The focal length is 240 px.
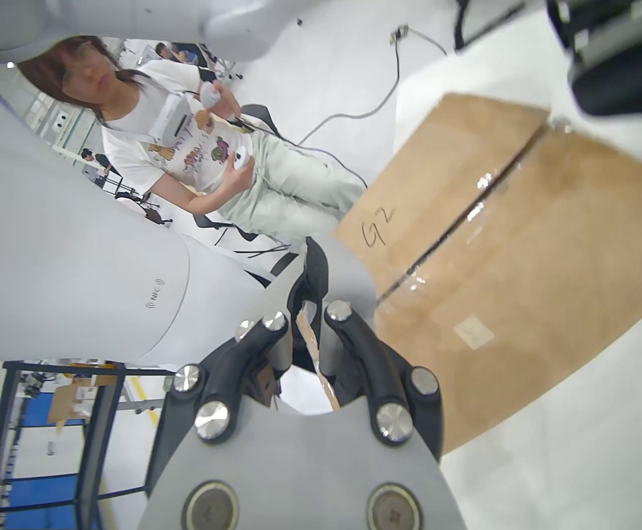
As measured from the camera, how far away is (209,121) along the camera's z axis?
80.0 centimetres

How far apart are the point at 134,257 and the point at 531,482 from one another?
20.35 inches

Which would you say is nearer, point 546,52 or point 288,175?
point 546,52

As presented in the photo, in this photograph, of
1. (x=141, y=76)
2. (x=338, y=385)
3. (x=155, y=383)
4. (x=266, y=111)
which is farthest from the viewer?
(x=155, y=383)

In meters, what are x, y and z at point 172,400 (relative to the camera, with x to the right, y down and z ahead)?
(-0.037, 0.039, 0.061)

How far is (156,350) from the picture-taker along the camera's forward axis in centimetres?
33.1

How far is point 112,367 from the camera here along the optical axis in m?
0.86

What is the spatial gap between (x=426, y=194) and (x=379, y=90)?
1518 millimetres

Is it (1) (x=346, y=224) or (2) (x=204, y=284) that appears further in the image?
(2) (x=204, y=284)

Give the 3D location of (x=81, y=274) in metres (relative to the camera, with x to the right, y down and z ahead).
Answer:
(-0.250, 0.022, 0.245)

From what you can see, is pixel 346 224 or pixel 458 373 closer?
pixel 458 373

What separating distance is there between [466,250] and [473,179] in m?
0.06

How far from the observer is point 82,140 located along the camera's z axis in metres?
3.75

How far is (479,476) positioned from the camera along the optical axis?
24.0cm

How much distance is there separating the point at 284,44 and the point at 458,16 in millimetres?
2240

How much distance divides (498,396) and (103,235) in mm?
407

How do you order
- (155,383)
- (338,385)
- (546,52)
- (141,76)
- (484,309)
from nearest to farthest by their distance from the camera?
1. (338,385)
2. (484,309)
3. (546,52)
4. (141,76)
5. (155,383)

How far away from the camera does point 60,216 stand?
0.23 metres

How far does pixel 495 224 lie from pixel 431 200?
0.06 m

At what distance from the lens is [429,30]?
1.27 metres

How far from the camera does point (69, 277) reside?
23.6 cm

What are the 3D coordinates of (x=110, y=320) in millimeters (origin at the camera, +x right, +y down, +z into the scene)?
(-243, 80, 275)

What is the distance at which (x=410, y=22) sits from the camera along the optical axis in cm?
139.6
